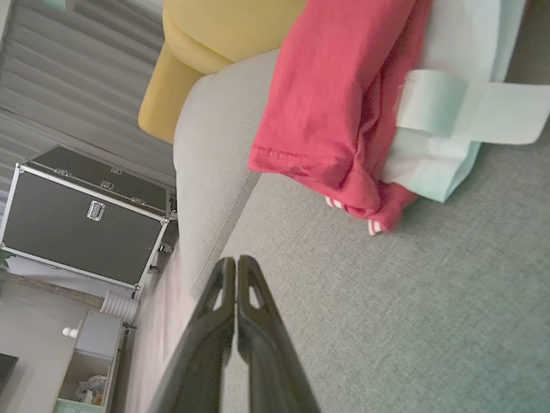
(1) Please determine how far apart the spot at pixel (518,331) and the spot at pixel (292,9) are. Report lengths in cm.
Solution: Best guess: 60.0 centimeters.
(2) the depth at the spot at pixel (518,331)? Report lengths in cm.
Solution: About 11.9 centimeters.
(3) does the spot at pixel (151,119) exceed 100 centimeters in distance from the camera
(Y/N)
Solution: Y
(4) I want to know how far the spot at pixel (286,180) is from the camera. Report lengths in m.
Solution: It's 0.327 meters away.
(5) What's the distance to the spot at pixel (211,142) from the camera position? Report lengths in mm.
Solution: Close to 845 millimeters.
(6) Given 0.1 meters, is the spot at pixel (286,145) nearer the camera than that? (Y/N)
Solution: N
